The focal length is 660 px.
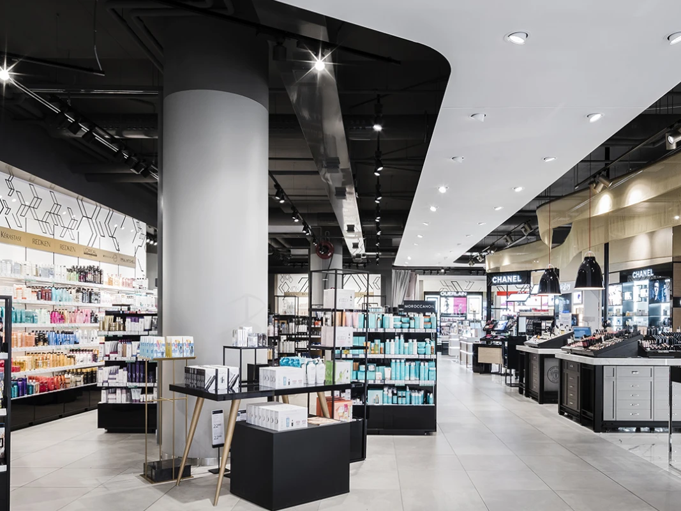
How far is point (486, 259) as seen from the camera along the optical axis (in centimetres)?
2345

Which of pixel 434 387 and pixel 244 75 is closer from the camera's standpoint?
pixel 244 75

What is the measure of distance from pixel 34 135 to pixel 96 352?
12.1ft

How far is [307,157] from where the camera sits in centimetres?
1276

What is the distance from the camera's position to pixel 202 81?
6.45 meters

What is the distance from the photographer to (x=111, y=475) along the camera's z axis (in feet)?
20.5

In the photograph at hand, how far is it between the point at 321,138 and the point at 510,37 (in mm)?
3783

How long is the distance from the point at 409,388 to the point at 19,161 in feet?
20.7

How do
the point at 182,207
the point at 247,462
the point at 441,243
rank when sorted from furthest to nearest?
the point at 441,243
the point at 182,207
the point at 247,462

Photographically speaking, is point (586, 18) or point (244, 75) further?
point (244, 75)

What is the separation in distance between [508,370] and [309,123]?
9.90 m

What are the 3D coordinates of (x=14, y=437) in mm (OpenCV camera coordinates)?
(-4025, 2259, 8385)

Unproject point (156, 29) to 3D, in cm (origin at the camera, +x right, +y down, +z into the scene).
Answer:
(-183, -225, 668)

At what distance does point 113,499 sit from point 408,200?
485 inches

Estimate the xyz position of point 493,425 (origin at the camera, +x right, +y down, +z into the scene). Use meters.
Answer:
(2.15, 2.38, 9.24)

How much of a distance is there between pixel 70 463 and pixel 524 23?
590cm

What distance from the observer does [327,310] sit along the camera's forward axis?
7719 millimetres

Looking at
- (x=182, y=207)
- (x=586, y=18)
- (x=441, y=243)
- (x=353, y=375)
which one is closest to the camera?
(x=586, y=18)

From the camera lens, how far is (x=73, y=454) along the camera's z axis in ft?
23.8

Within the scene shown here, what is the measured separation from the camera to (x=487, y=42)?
4.45m

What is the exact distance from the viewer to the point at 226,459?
5.49m

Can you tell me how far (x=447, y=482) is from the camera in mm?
6055

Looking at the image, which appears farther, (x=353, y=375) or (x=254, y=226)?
(x=353, y=375)
